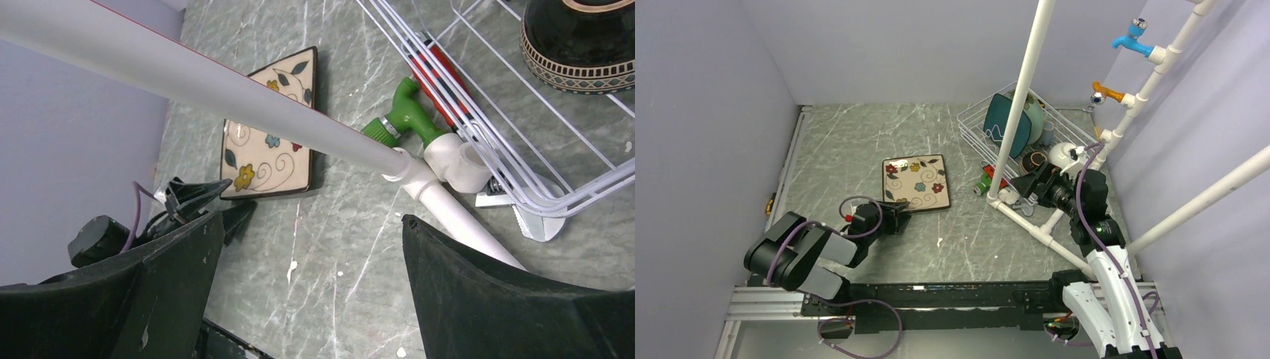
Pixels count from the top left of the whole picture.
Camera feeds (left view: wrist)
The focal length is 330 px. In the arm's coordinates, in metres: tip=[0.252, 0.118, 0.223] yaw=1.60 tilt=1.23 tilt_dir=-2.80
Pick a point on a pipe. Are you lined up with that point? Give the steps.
Pipe: at (226, 98)
Spot straight below the gripper: (468, 239)
Gap right in the picture ≈ -0.028 m
Gap up in the picture ≈ 0.058 m
Picture right, in the arm's axes = (cos(yaw), sin(yaw)) = (cos(1.60), sin(1.60)) = (-0.029, 1.000)
Picture up, in the arm's axes = (-sin(yaw), cos(yaw)) = (-1.000, -0.029)
Move = gap right × picture right + gap up × picture up = -0.028 × (-0.029, 1.000) + 0.058 × (-1.000, -0.029) = (-0.057, -0.030) m
Target = tip + move = (0.252, 0.118) + (-0.057, -0.030) = (0.195, 0.088) m
Distance to move = √((-0.057)² + (-0.030)²) = 0.064 m
Lined up (within 0.02 m)? 0.064 ≥ 0.02, so no
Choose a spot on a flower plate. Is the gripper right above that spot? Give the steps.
Flower plate: at (270, 165)
Spot straight below the gripper: (468, 239)
Gap right in the picture ≈ -0.274 m
Gap up in the picture ≈ 0.122 m
Picture right, in the arm's axes = (cos(yaw), sin(yaw)) = (cos(1.60), sin(1.60)) = (-0.029, 1.000)
Picture up, in the arm's axes = (-sin(yaw), cos(yaw)) = (-1.000, -0.029)
Move = gap right × picture right + gap up × picture up = -0.274 × (-0.029, 1.000) + 0.122 × (-1.000, -0.029) = (-0.114, -0.278) m
Target = tip + move = (0.252, 0.118) + (-0.114, -0.278) = (0.138, -0.160) m
Distance to move = √((-0.114)² + (-0.278)²) = 0.300 m
Lined up (within 0.02 m)? 0.300 ≥ 0.02, so no
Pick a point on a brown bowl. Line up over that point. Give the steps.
Brown bowl: at (581, 45)
Spot straight below the gripper: (468, 239)
Gap right in the picture ≈ 0.108 m
Gap up in the picture ≈ 0.119 m
Picture right, in the arm's axes = (cos(yaw), sin(yaw)) = (cos(1.60), sin(1.60)) = (-0.029, 1.000)
Picture up, in the arm's axes = (-sin(yaw), cos(yaw)) = (-1.000, -0.029)
Move = gap right × picture right + gap up × picture up = 0.108 × (-0.029, 1.000) + 0.119 × (-1.000, -0.029) = (-0.122, 0.105) m
Target = tip + move = (0.252, 0.118) + (-0.122, 0.105) = (0.130, 0.223) m
Distance to move = √((-0.122)² + 0.105²) = 0.161 m
Already lined up (within 0.02 m)? 0.161 ≥ 0.02, so no
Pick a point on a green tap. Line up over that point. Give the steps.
Green tap: at (405, 112)
Spot straight below the gripper: (468, 239)
Gap right in the picture ≈ -0.040 m
Gap up in the picture ≈ 0.130 m
Picture right, in the arm's axes = (cos(yaw), sin(yaw)) = (cos(1.60), sin(1.60)) = (-0.029, 1.000)
Picture up, in the arm's axes = (-sin(yaw), cos(yaw)) = (-1.000, -0.029)
Move = gap right × picture right + gap up × picture up = -0.040 × (-0.029, 1.000) + 0.130 × (-1.000, -0.029) = (-0.129, -0.044) m
Target = tip + move = (0.252, 0.118) + (-0.129, -0.044) = (0.123, 0.074) m
Distance to move = √((-0.129)² + (-0.044)²) = 0.136 m
Already lined up (within 0.02 m)? 0.136 ≥ 0.02, so no
